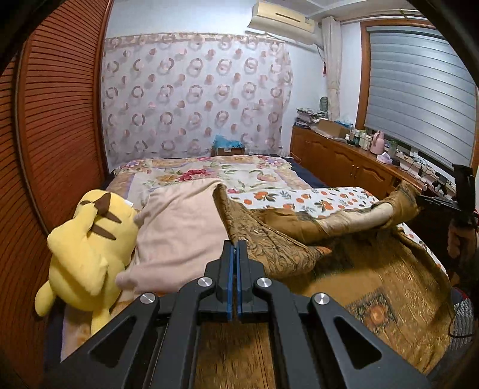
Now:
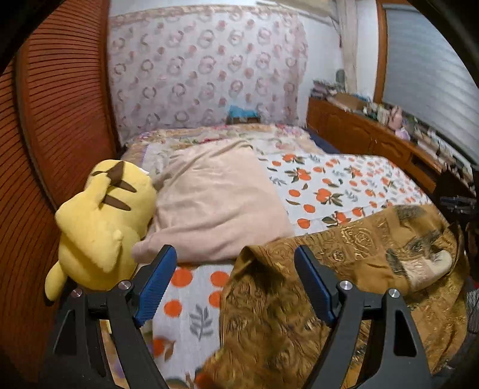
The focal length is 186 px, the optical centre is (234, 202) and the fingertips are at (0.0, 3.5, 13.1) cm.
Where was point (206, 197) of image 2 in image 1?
[179, 237]
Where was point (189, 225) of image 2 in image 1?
[163, 261]
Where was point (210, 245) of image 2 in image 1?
[179, 279]
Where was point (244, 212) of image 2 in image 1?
[209, 252]
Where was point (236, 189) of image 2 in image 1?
[204, 230]
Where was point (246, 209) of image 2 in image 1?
[211, 249]
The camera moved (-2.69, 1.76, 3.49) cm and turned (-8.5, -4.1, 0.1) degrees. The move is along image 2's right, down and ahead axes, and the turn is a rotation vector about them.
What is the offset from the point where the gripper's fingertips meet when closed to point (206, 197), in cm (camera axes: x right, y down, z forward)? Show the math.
In image 1: (179, 237)
Lens distortion: too large to triangulate
Depth by eye: about 23.7 cm
Right of the camera = (x - centre x) * depth / focal length = (206 - 234) * 23.7 / 186 = -3.6 cm
Down from the camera = (y - centre y) * depth / focal length = (197 - 202) * 23.7 / 186 = -0.6 cm
From the fingertips = (right, down, depth) - fingertips = (-3.6, -0.6, 23.7) - (0.0, 3.5, 13.1) = (-3.6, -4.1, 10.6) cm
Between the fingers? no
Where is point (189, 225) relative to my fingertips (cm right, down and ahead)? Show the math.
In image 1: (163, 261)
Lens distortion: small
Corrected for the turn = (163, 261) rotated by (8.5, 4.1, -0.1) degrees = (180, 231)
Shift in x = 180 - 189 = -9 px, too small to triangulate
Depth by eye: about 20.6 cm
Right of the camera = (x - centre x) * depth / focal length = (189 - 234) * 20.6 / 186 = -5.0 cm
Down from the camera = (y - centre y) * depth / focal length = (225 - 202) * 20.6 / 186 = 2.5 cm
From the fingertips = (right, down, depth) - fingertips = (-5.0, 2.5, 20.6) - (0.0, 3.5, 13.1) = (-5.0, -1.0, 7.5) cm
Between the fingers? no
